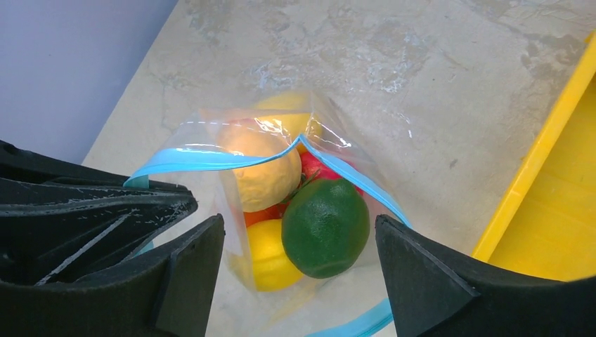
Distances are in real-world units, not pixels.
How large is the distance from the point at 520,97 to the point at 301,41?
25.4 cm

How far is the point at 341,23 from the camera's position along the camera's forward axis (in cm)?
37.7

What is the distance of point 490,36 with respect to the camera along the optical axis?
0.316 metres

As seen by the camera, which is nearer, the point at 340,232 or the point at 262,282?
the point at 340,232

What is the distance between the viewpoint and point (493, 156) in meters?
0.295

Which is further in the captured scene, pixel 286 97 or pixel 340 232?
pixel 286 97

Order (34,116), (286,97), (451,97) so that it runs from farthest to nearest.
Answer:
1. (34,116)
2. (286,97)
3. (451,97)

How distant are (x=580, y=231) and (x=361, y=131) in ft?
0.711

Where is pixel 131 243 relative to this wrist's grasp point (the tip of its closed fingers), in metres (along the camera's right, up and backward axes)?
(-0.089, -0.011, -0.011)

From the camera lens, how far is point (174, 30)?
47.4cm

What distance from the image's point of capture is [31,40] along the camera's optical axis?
15.32 inches

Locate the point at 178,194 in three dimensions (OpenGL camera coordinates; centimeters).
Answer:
(-6.8, -1.2, -16.5)

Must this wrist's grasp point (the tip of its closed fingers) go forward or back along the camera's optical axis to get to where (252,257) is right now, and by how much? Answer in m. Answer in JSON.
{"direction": "forward", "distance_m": 0.120}

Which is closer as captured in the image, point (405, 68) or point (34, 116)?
point (405, 68)

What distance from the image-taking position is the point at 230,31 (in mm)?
435

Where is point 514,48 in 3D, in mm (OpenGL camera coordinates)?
(214, 127, -306)

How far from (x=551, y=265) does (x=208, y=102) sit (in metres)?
0.425

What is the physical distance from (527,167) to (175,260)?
0.254 meters

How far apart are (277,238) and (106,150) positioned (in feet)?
1.202

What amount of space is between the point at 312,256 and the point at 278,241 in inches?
2.25

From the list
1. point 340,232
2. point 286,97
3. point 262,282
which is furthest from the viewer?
point 286,97

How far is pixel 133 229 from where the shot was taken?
0.156 m

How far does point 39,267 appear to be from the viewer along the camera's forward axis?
13.3 centimetres

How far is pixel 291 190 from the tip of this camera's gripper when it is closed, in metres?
0.105

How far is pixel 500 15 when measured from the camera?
0.317m

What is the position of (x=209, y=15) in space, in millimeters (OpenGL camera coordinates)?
(-143, 238, -456)

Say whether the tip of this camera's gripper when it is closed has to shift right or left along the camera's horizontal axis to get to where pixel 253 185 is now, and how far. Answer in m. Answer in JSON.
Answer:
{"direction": "left", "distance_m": 0.036}
